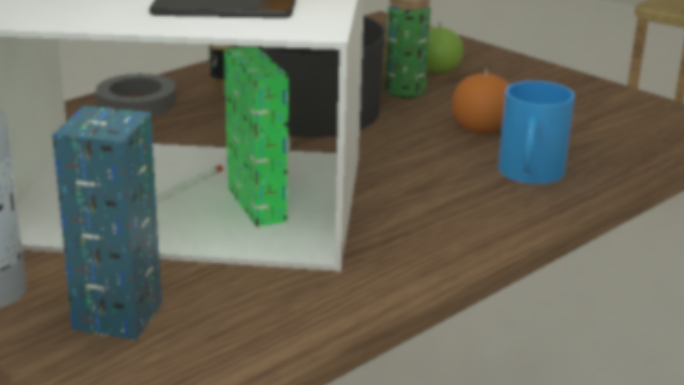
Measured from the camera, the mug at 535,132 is 50.1 inches away.
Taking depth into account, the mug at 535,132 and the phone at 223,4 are 15.8 inches apart.
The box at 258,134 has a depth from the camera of 45.2 inches.
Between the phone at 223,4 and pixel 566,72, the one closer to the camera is the phone at 223,4.
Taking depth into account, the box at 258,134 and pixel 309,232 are 4.9 inches apart.
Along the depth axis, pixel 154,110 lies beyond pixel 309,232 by 11.8 inches.
